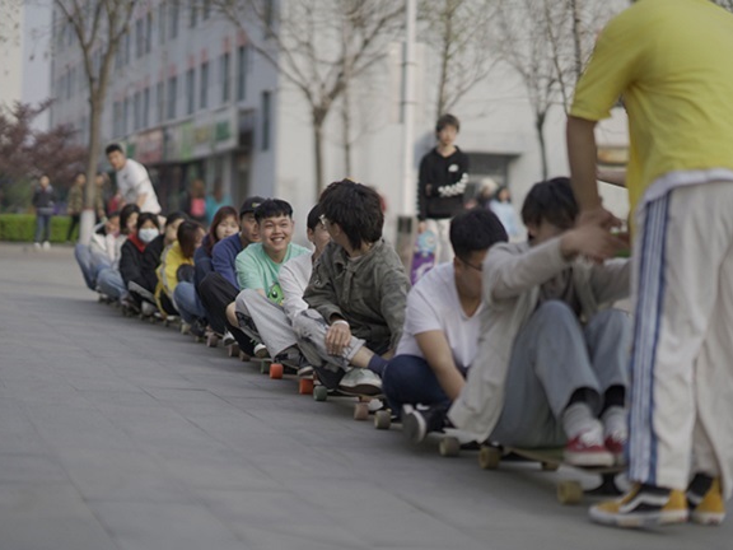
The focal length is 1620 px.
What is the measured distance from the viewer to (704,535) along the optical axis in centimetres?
565

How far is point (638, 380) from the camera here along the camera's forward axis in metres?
5.57

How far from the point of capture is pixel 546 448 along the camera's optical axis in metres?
6.43

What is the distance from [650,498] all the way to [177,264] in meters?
10.2

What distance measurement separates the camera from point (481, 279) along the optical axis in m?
7.01

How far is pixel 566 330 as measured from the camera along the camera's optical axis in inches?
237

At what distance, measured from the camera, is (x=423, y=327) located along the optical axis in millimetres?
7120

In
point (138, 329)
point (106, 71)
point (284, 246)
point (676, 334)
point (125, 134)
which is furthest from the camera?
point (125, 134)

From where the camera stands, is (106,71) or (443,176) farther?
(106,71)

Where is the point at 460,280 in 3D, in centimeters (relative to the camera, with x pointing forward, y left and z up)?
(721, -42, -3)

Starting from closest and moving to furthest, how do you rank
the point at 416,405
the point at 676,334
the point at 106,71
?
1. the point at 676,334
2. the point at 416,405
3. the point at 106,71

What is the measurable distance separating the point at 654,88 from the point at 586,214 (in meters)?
0.51

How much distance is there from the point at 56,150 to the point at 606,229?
57.9 meters

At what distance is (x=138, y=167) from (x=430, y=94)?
81.4ft

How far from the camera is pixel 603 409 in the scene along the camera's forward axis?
6160 millimetres

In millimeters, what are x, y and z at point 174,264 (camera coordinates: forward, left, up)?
(15321, 1807, 102)

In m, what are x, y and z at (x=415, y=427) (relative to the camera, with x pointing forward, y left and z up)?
(7.16, -0.22, -0.67)

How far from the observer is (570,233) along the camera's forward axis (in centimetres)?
579

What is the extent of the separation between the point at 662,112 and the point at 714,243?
0.51 metres

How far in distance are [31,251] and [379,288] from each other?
3114 cm

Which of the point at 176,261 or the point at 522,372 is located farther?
the point at 176,261

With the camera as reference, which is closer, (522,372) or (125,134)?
(522,372)

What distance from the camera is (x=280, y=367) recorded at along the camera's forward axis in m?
10.9
